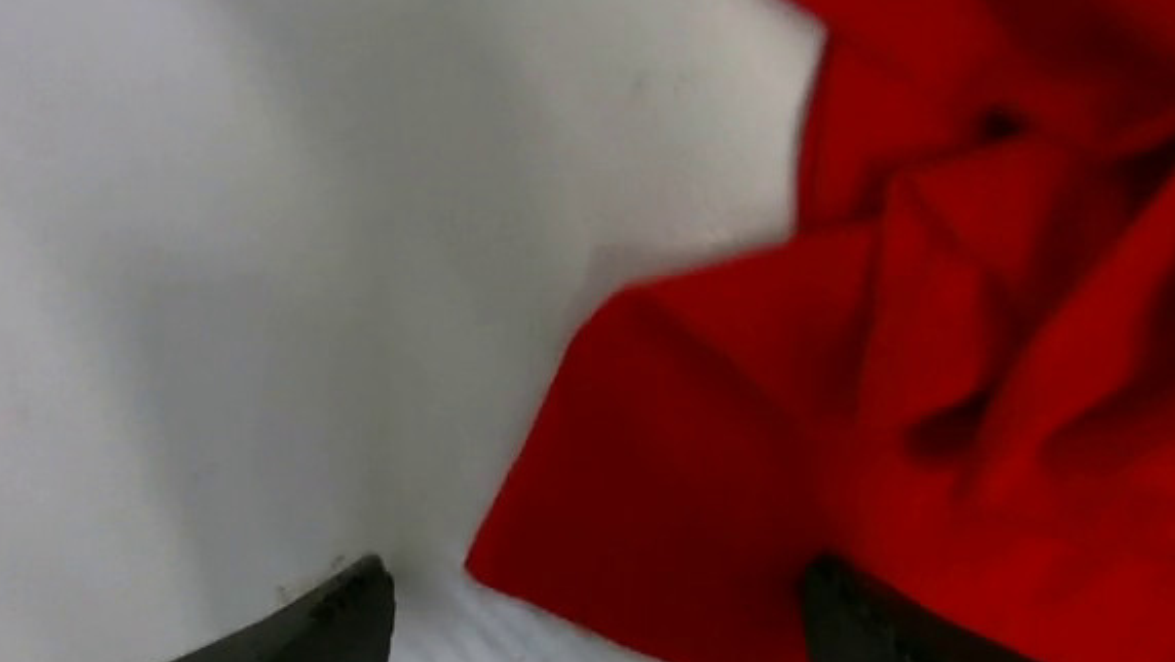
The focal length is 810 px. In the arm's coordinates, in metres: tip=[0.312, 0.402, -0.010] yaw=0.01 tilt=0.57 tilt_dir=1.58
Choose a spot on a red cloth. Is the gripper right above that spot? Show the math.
Red cloth: at (972, 389)
Spot straight below the gripper: (590, 572)
Error right in the picture: about 0.059 m
Error up in the picture: about 0.036 m
Picture right, in the arm's axes = (cos(yaw), sin(yaw)) = (cos(0.01), sin(0.01)) = (1.000, 0.010)
Picture up, in the arm's axes = (-sin(yaw), cos(yaw)) = (-0.010, 1.000)
Move = error right * picture right + error up * picture up = 0.059 * (1.000, 0.010) + 0.036 * (-0.010, 1.000) = (0.059, 0.037) m
Target = tip + move = (0.312, 0.402) + (0.059, 0.037) = (0.371, 0.439) m
Length of the move = sqrt(0.059^2 + 0.037^2) = 0.070 m
Lined up (within 0.02 m)? 0.070 >= 0.02, so no
